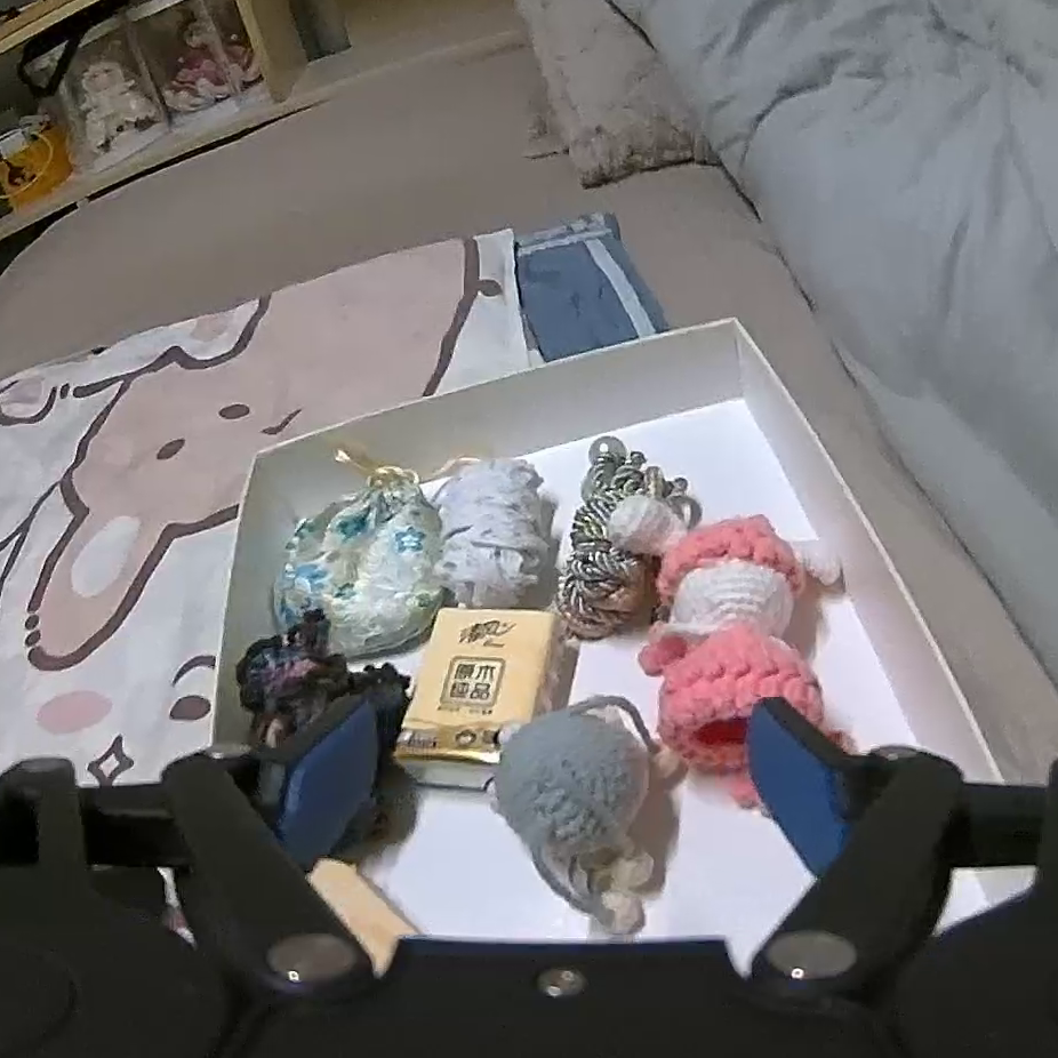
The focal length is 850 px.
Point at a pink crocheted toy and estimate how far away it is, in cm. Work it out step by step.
Pixel: (731, 584)
Endpoints: (700, 769), (726, 520)
Apparent span = sqrt((726 - 700)^2 + (769 - 520)^2) = 250 px
Actual span ≈ 9.5 cm
Distance = focal length * actual span / apparent span = 850 * 9.5 / 250 = 32.3 cm
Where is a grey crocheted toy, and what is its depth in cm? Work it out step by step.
Pixel: (572, 779)
Endpoints: (493, 791), (633, 818)
Apparent span = sqrt((633 - 493)^2 + (818 - 791)^2) = 143 px
Actual span ≈ 4.8 cm
Distance = focal length * actual span / apparent span = 850 * 4.8 / 143 = 28.5 cm
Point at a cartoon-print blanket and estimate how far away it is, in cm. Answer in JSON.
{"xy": [14, 578], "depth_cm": 47.9}
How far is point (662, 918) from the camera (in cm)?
27.3
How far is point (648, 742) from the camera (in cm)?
30.2
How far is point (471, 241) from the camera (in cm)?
63.8
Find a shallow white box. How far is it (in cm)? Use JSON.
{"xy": [694, 398], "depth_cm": 45.5}
